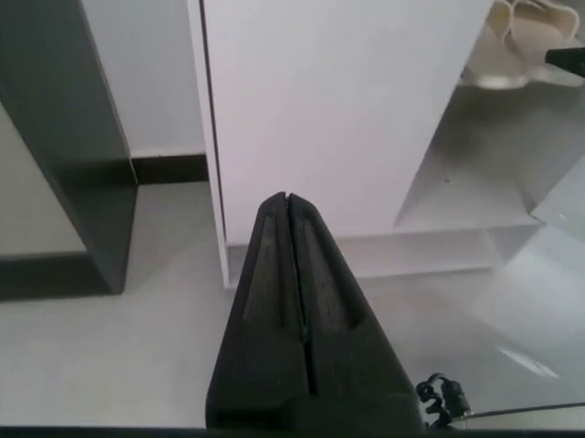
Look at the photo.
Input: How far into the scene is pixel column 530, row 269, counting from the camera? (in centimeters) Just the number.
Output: 75.2
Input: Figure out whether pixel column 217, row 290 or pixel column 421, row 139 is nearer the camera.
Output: pixel column 421, row 139
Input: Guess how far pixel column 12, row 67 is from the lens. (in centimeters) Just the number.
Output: 35.4
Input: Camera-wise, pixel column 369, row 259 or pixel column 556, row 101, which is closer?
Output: pixel column 556, row 101
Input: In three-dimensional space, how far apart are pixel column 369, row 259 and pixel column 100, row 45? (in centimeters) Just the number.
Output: 55.1
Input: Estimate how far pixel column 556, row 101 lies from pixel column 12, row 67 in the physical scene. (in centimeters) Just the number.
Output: 67.3
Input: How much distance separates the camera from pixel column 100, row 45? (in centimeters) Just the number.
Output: 57.9
